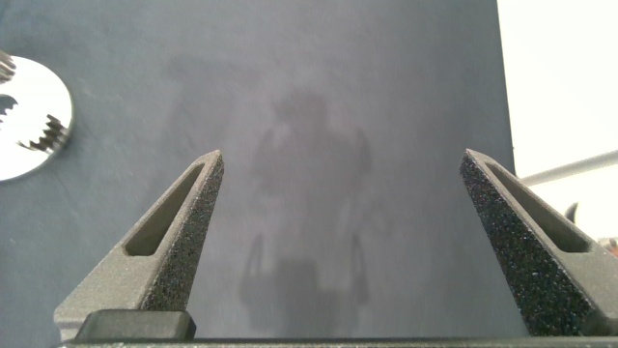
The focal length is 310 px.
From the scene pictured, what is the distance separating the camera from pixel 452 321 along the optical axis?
1.078ft

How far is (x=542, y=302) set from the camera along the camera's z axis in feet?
0.260

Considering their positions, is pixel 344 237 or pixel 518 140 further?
pixel 518 140

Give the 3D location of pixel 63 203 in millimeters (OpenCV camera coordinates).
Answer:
(-257, 30, 320)

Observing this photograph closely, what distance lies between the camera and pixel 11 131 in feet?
0.973

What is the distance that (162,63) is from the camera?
0.365 meters

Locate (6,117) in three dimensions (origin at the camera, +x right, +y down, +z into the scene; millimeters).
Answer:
(-294, -55, 298)

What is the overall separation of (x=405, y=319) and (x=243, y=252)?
0.181 meters

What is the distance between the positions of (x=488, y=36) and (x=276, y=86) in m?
0.294

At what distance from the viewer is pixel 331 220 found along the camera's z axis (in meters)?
0.342

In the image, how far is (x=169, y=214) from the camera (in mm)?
93

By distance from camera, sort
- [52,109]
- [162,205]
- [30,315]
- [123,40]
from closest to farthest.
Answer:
[162,205], [30,315], [52,109], [123,40]

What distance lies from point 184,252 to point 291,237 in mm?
250

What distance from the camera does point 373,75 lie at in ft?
1.273

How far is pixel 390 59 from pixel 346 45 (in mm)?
59

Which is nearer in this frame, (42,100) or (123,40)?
(42,100)

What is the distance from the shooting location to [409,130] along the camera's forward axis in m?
0.376

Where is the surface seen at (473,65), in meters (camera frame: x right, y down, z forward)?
(0.208, -0.142, 0.405)

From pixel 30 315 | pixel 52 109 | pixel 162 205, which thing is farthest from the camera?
pixel 52 109

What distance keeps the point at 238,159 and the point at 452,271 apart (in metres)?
0.264

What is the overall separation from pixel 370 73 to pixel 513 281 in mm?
336

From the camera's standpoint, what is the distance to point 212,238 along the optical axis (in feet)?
1.069

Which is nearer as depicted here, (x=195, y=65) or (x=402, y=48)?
(x=195, y=65)
